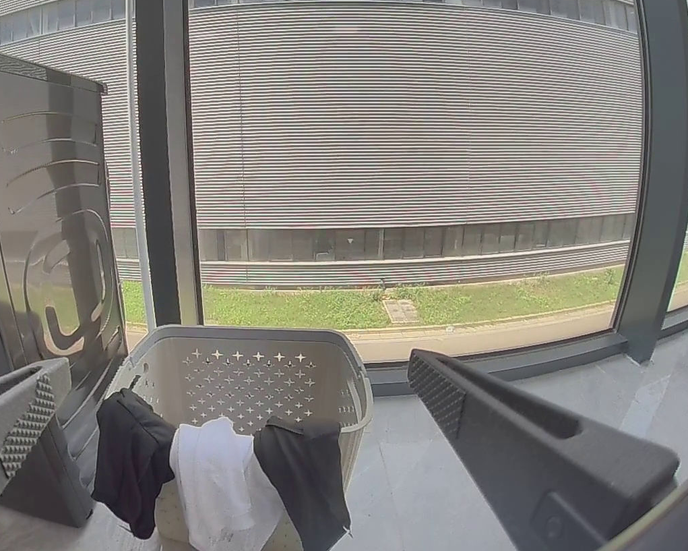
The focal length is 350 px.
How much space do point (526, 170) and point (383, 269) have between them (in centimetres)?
47.3

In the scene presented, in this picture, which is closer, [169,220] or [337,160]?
[169,220]

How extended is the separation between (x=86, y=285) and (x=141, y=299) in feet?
0.91

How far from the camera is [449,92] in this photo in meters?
0.80

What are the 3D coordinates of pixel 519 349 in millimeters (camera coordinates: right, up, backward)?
(566, -250, -1152)

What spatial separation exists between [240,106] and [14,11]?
2.521ft

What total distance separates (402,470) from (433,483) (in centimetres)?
7.4

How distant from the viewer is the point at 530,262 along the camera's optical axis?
1029mm

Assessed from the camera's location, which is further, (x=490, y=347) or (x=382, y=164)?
(x=490, y=347)

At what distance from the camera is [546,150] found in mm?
907

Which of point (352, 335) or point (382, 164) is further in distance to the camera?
point (352, 335)

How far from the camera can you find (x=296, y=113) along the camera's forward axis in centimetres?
75.0

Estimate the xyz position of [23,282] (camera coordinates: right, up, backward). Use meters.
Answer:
(-0.426, -0.036, -0.356)

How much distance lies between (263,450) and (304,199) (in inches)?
22.43

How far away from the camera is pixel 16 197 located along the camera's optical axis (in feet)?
1.06

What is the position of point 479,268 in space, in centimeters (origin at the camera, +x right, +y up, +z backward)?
(37.6, 0.8, -100.0)

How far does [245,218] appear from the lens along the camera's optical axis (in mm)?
826

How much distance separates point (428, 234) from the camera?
934 mm

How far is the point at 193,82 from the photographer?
2.199 feet

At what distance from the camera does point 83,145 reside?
0.49m

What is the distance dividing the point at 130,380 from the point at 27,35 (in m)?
0.96
